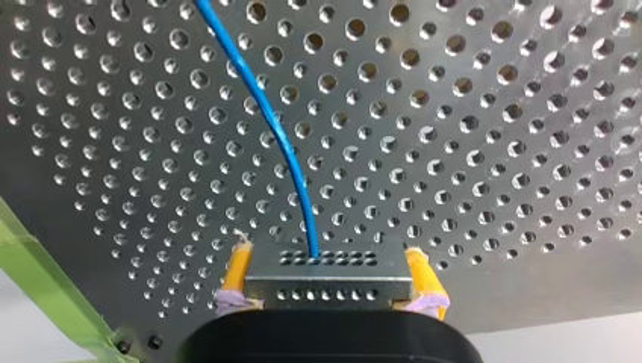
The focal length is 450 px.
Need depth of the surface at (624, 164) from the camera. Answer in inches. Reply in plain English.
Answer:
It's 9.0 inches away.
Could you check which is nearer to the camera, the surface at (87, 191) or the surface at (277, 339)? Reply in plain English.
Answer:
That would be the surface at (277, 339).
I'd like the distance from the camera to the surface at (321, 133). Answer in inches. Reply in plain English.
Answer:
It's 9.3 inches away.
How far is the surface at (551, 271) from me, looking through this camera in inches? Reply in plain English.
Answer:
About 10.8 inches from the camera.
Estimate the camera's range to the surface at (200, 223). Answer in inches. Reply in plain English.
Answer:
Roughly 11.0 inches from the viewpoint.
